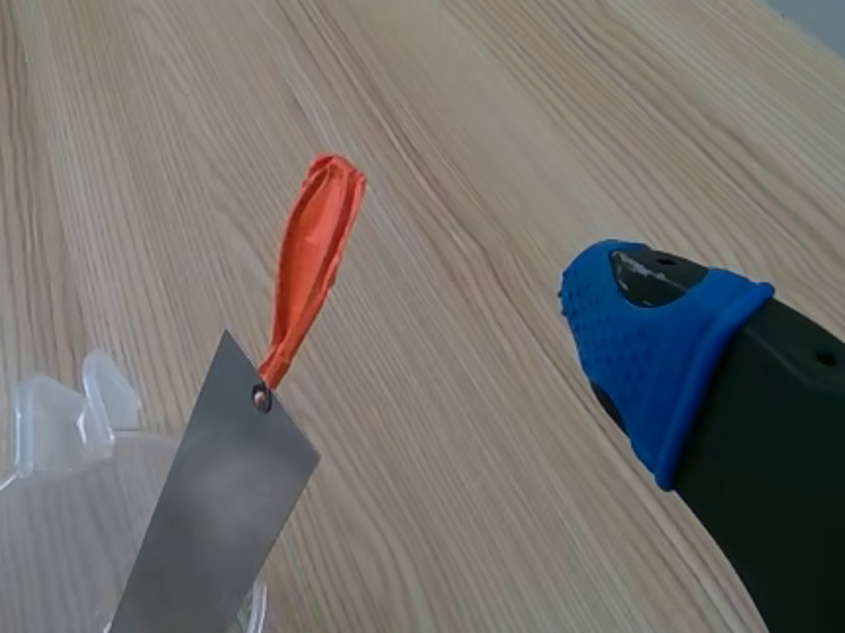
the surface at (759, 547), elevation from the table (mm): 192
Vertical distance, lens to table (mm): 283
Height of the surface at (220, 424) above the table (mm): 107
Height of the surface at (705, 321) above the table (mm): 204
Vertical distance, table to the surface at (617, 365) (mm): 188
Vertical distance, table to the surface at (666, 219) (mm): 0
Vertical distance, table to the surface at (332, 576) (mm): 0
